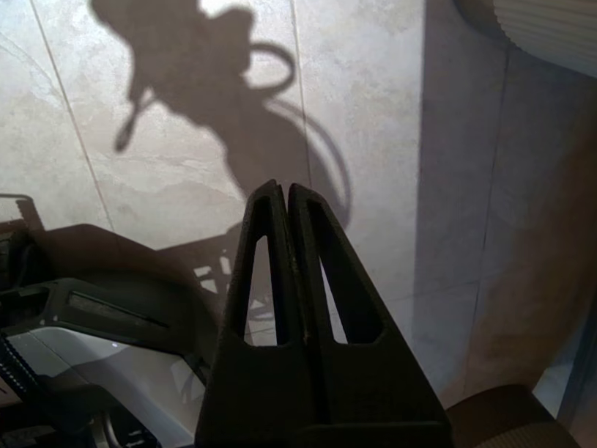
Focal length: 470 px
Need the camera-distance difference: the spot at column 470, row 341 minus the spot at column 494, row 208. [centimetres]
By about 16.6 centimetres.
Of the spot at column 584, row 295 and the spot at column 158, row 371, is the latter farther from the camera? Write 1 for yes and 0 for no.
0
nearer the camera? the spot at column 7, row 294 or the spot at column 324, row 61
The spot at column 7, row 294, it seems.
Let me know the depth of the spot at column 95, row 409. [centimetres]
Approximately 51.3 centimetres.
